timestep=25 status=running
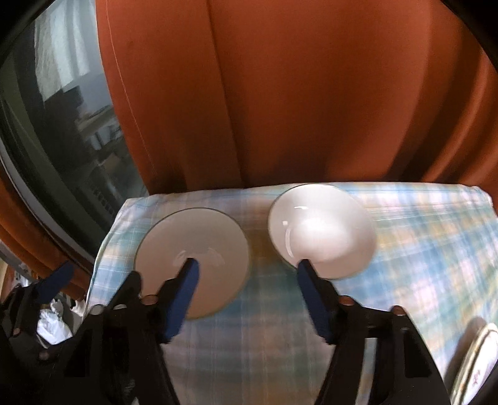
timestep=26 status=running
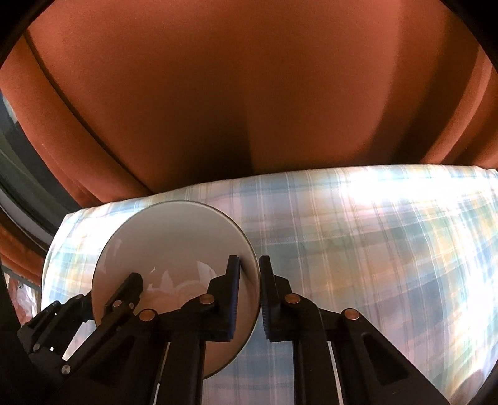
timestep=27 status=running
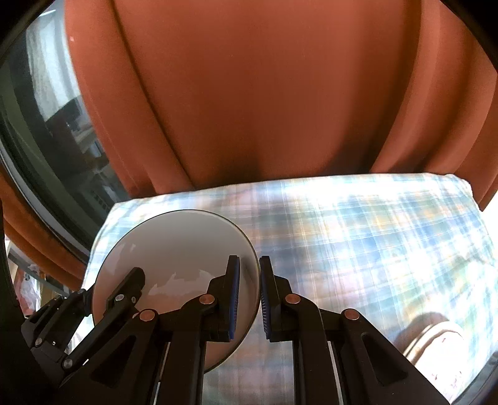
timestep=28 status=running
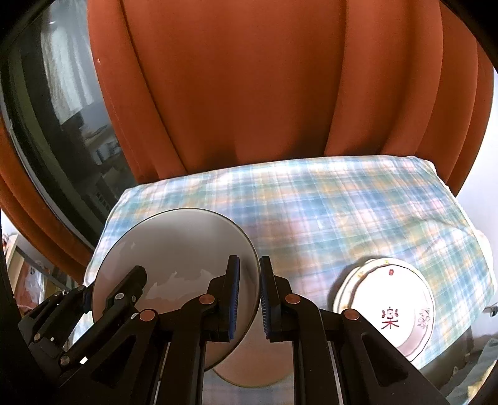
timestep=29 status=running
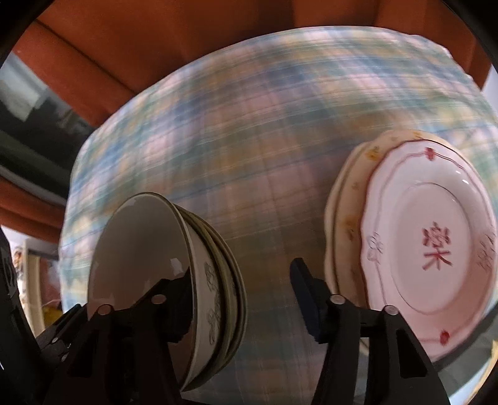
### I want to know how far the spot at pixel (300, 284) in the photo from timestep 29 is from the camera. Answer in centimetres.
The depth is 9.2 centimetres.

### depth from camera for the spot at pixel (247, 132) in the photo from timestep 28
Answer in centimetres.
Estimated at 47.6 centimetres.

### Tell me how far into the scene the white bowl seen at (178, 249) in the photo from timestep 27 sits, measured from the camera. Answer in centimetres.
It's about 14.2 centimetres away.

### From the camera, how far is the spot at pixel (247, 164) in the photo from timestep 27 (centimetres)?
Approximately 38.3 centimetres.

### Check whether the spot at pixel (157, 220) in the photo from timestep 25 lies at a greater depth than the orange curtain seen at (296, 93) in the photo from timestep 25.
yes

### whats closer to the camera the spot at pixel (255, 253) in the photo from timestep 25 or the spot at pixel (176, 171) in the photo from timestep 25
The spot at pixel (255, 253) in the photo from timestep 25 sits closer.

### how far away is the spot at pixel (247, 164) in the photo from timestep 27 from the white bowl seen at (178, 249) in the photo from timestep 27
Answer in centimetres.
roughly 27.9 centimetres

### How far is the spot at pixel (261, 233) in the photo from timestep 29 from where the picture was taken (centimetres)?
Looks like 17.5 centimetres.

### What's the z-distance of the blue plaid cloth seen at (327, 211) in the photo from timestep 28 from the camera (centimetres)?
About 40.7 centimetres from the camera.

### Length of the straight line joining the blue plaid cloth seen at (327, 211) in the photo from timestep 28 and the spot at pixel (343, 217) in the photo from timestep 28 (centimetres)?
That's roughly 4.0 centimetres.

